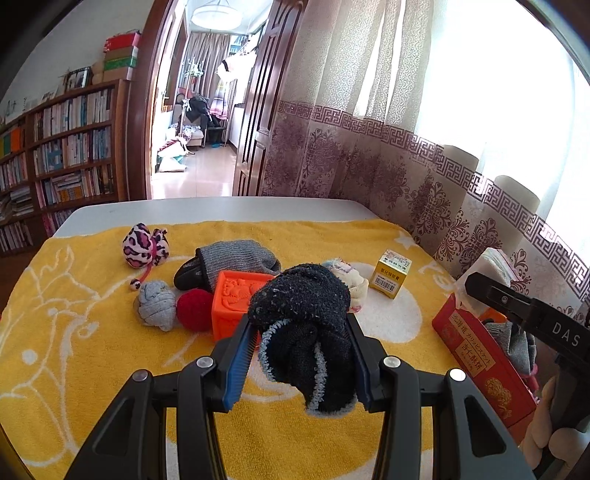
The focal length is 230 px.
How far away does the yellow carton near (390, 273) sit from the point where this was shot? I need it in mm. Roughly 290mm.
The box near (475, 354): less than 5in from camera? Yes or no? no
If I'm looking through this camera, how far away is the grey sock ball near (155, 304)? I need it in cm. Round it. Estimated at 17cm.
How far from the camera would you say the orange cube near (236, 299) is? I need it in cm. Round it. 18cm, roughly.
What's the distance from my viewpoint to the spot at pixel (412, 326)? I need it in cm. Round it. I'd say 26cm.
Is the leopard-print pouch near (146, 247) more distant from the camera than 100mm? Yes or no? yes
